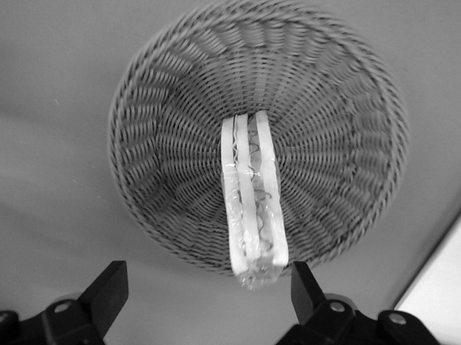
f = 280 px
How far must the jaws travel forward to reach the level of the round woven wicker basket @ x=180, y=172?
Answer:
7 inches
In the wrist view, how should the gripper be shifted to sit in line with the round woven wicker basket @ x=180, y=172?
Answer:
2 inches left, then 1 inch up
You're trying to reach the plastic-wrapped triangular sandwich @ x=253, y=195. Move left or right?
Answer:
Right
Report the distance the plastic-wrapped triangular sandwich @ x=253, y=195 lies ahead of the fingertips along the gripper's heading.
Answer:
4 inches
